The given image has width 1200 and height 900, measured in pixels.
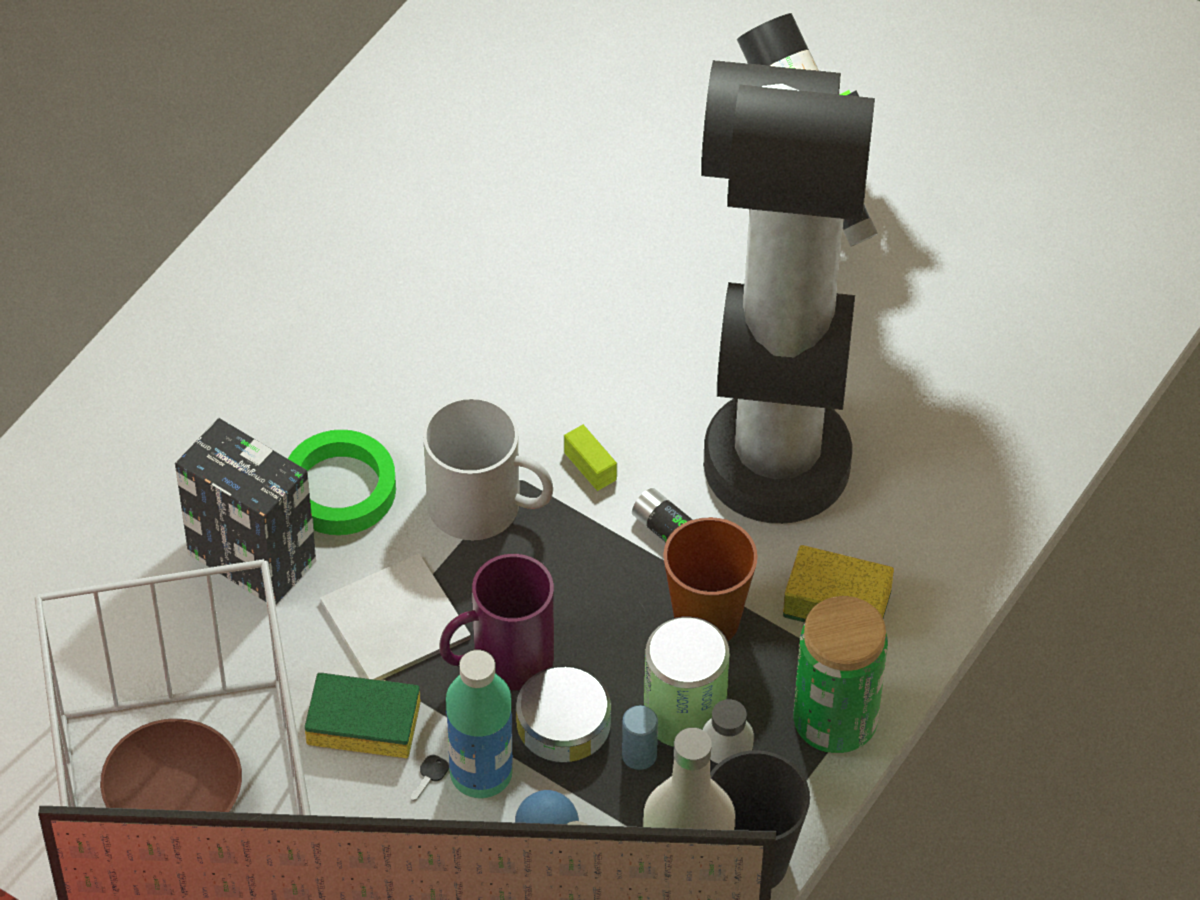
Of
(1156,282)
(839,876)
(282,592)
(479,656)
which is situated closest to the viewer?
(479,656)

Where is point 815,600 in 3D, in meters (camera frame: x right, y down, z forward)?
(0.197, 0.138, 3.410)

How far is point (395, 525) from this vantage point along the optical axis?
3504 millimetres

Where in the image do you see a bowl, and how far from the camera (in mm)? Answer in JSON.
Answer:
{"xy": [172, 768], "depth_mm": 3342}

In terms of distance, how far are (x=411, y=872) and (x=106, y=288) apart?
1916mm

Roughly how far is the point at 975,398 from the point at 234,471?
28.89 inches

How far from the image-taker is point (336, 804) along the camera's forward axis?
10.910 ft

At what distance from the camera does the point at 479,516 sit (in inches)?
136.35

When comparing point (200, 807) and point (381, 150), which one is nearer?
point (200, 807)

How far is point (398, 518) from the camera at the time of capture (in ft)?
11.510

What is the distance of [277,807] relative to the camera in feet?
10.903

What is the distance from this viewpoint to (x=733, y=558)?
3.405 m

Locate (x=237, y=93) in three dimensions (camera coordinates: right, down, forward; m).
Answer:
(-0.465, -0.458, 4.788)

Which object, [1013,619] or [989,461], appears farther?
[1013,619]

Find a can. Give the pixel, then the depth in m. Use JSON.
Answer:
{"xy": [685, 675], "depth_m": 3.277}

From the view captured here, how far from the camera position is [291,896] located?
285.3 cm

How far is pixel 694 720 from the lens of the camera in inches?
130.70

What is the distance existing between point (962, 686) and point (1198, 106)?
0.794 meters

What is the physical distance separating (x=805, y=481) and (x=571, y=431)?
228 millimetres
